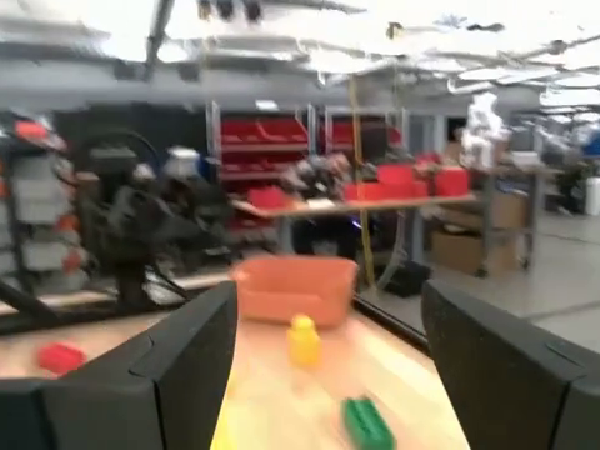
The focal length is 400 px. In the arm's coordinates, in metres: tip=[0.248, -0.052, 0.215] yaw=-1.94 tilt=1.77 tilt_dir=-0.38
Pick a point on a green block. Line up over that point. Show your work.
Green block: at (369, 433)
Where the gripper would land: below the image
Gap right in the image ≈ 0.055 m
Gap up in the image ≈ 0.222 m
Image right, in the arm's axes = (cos(yaw), sin(yaw)) = (cos(-1.94), sin(-1.94)) = (-0.361, -0.933)
Image up, in the arm's axes = (-sin(yaw), cos(yaw)) = (0.933, -0.361)
Move = gap right · image right + gap up · image up = 0.055 · (-0.361, -0.933) + 0.222 · (0.933, -0.361) = (0.187, -0.131) m
Goal = tip + move = (0.248, -0.052) + (0.187, -0.131) = (0.435, -0.183) m
Distance to move = √(0.187² + (-0.131)²) = 0.228 m
Lined up already (within 0.02 m)? 0.228 ≥ 0.02, so no
